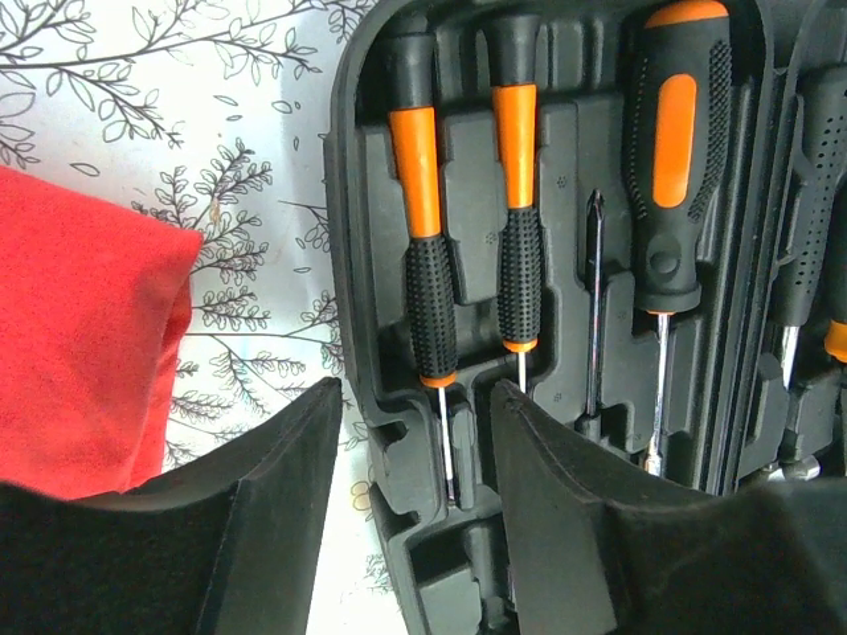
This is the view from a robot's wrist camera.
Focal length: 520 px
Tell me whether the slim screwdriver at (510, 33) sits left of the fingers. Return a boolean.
False
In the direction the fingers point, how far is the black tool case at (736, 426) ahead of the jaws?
About 2.3 cm, forward only.
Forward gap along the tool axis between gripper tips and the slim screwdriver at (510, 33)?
I'd say 5.6 cm.
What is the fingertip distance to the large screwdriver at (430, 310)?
Close to 2.4 cm.
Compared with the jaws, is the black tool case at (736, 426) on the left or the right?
Right, no doubt.
